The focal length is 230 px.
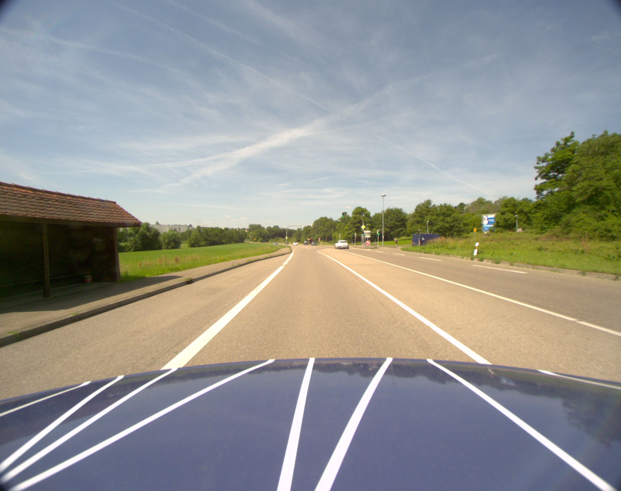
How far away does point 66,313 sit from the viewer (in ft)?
17.9

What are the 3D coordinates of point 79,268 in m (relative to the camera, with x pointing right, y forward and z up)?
(-8.83, 8.88, -0.87)

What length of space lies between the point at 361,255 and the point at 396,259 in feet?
21.2

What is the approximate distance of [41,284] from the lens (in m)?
6.59

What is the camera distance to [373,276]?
10162 mm

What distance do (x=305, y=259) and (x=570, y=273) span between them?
15596mm

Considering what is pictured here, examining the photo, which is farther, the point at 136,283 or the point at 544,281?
the point at 136,283

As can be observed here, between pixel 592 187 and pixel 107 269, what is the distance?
3314 centimetres

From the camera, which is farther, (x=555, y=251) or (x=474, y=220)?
(x=474, y=220)

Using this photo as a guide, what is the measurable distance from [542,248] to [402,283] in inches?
448

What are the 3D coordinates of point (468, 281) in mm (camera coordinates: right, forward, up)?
(5995, 8640, -1365)

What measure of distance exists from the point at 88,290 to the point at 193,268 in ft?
20.0

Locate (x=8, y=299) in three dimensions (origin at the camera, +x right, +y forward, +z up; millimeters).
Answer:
(-8679, 6703, -1543)

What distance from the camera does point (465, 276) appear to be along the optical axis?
9.43m

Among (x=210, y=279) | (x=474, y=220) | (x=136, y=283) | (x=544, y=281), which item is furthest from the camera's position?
(x=474, y=220)

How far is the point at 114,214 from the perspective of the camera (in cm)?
841

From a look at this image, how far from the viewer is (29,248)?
25.4 ft

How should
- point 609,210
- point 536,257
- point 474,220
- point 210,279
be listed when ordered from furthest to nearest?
point 474,220
point 609,210
point 536,257
point 210,279

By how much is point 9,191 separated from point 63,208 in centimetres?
103

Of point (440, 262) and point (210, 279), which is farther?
point (440, 262)

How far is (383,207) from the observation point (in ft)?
173

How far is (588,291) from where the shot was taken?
6.49m

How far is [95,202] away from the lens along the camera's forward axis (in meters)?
8.24
